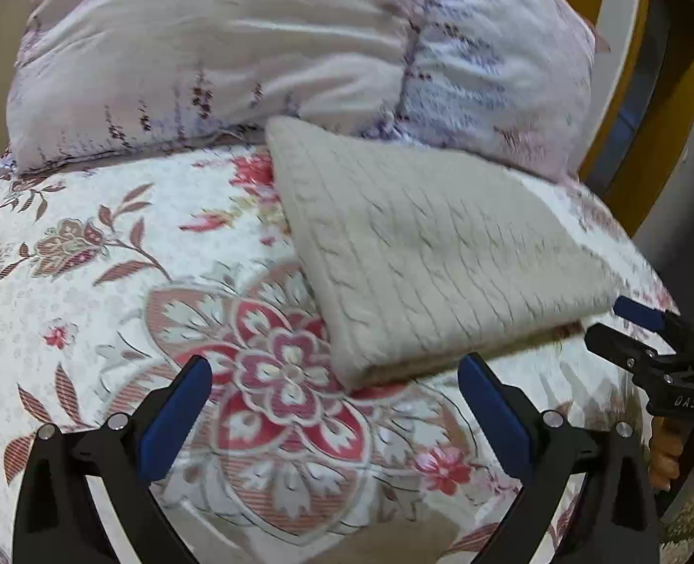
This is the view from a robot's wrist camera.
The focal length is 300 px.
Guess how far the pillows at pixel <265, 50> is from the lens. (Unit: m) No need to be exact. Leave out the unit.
0.21
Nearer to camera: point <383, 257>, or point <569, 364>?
point <383, 257>
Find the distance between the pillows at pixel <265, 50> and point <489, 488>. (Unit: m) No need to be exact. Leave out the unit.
0.36
